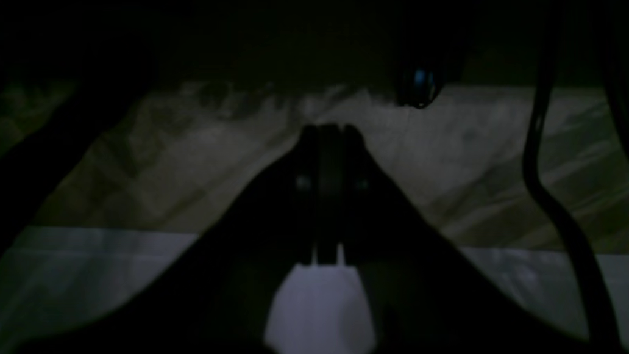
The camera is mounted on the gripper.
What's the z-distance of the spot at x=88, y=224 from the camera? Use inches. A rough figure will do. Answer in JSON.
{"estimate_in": 42}
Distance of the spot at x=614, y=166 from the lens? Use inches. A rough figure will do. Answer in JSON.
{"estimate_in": 30}
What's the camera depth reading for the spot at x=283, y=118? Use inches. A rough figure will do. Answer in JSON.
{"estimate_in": 28}
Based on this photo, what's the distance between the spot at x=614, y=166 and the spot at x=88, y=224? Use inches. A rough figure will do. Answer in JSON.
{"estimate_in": 58}
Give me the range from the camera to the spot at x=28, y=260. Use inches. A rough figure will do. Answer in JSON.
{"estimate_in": 39}
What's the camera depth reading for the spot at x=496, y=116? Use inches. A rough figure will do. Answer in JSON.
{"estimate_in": 27}
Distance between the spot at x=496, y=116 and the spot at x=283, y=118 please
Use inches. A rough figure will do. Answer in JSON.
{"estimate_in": 18}
